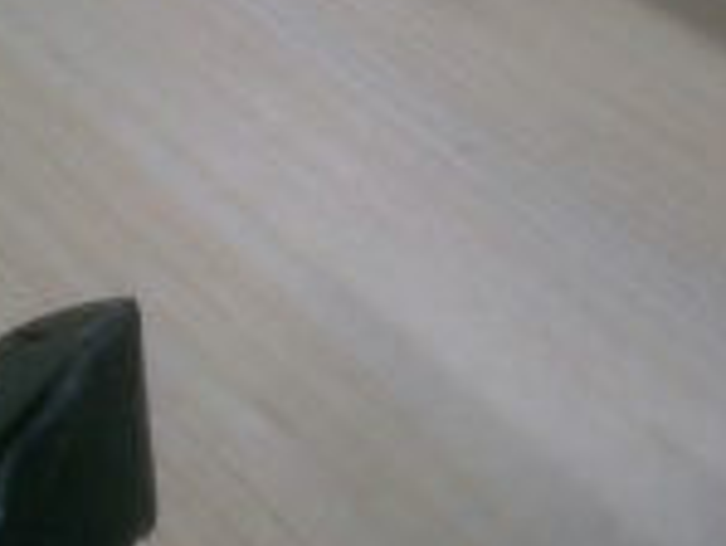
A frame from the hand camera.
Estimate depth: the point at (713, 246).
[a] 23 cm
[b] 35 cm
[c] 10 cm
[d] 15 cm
d
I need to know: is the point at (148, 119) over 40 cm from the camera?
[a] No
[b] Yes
a
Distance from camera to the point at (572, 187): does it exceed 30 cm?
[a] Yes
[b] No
b
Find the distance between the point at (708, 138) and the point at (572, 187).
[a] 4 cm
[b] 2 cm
b
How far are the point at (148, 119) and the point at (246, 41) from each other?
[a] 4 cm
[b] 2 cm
b
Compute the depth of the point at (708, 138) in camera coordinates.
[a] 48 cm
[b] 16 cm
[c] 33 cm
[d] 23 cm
b
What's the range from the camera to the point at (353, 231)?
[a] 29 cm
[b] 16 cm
b
